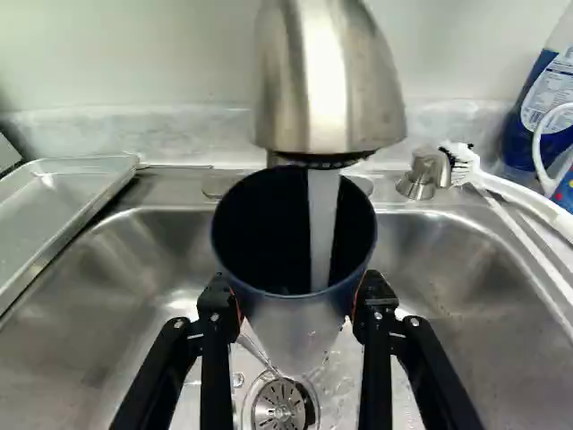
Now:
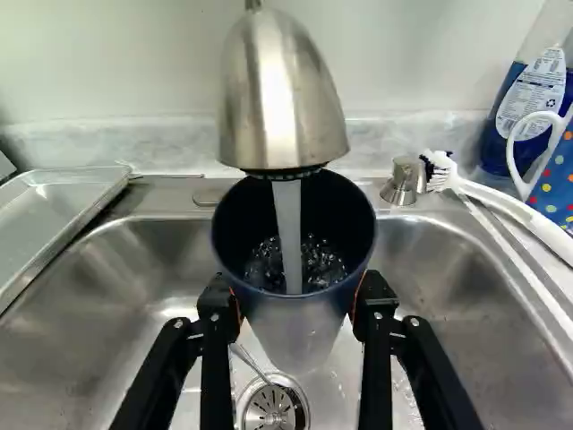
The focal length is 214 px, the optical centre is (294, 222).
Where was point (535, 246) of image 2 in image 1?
[561, 246]
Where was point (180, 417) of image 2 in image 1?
[189, 409]
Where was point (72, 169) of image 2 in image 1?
[78, 158]
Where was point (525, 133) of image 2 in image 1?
[552, 125]
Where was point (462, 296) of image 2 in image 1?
[480, 294]
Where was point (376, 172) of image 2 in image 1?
[391, 164]
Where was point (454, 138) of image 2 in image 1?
[475, 130]
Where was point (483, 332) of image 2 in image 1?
[503, 333]
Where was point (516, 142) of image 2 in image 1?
[542, 135]
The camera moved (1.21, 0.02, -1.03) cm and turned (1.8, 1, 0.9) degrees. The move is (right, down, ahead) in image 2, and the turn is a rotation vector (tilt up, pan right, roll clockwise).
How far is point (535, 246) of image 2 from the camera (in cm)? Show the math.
Same point in image 1: (561, 246)
Lens distortion: too large to triangulate
Depth by eye ≈ 25.5 cm
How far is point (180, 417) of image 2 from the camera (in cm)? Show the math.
Same point in image 1: (189, 409)
Lens distortion: small
Corrected for the turn = (189, 409) rotated by (-1.8, -1, -0.9) degrees = (184, 425)
Parallax in y = 425 - 417 = 8 px, too small to triangulate
Depth by eye ≈ 30.1 cm
